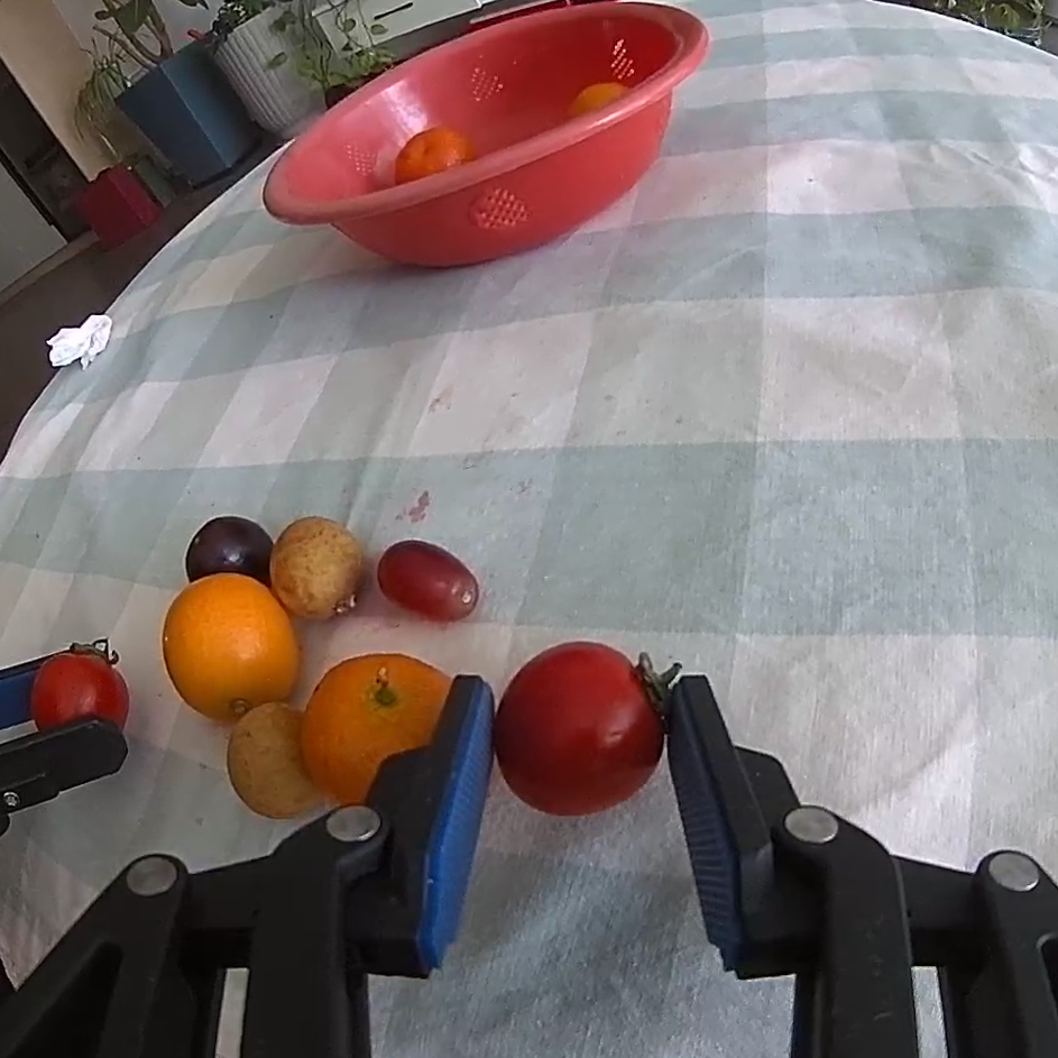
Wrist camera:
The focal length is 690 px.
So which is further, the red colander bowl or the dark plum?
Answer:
the red colander bowl
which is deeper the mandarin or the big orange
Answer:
the big orange
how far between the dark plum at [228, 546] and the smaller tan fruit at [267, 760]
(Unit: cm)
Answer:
7.3 cm
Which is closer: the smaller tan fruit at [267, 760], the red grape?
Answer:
the smaller tan fruit
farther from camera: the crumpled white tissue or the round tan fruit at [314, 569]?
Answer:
the crumpled white tissue
